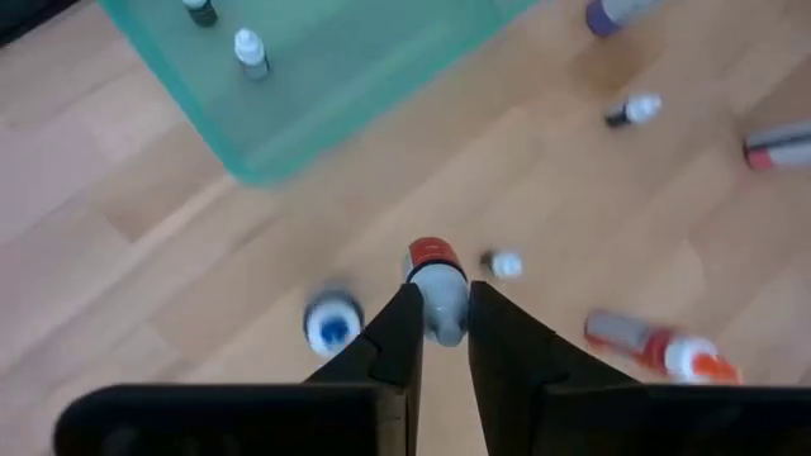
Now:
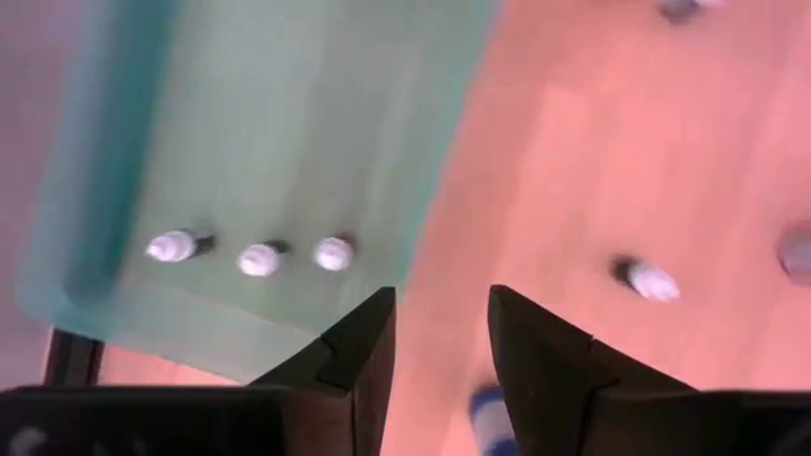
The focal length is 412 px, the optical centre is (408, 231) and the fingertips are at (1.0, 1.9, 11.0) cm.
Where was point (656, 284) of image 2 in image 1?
[508, 263]
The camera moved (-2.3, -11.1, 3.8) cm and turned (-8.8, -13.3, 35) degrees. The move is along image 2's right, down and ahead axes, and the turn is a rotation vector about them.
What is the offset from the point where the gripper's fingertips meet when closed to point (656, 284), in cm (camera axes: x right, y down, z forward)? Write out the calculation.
Same point in image 1: (508, 263)
Lens distortion: small
Corrected for the turn = (508, 263) rotated by (8.8, 13.3, -35) degrees = (594, 103)
Parallax in y = 103 - 284 = -181 px
Pixels from centre = 103 - 231 = -128 px
Depth = (focal length · move down - pixels from centre · move ahead) / parallax = (412 · (-11.1) - (-128) · 3.8) / (-181) = (-4573.2 - (-486.4)) / (-181) = -4086.8 / (-181) = 22.6 cm
Right of the camera ≈ 13.8 cm
Down from the camera ≈ 2.9 cm
From the fingertips = (right, down, depth) - fingertips = (13.8, 2.9, 22.6) - (1.0, 1.9, 11.0) = (12.8, 1.0, 11.6) cm
Would the fingertips close on that exact spot? no
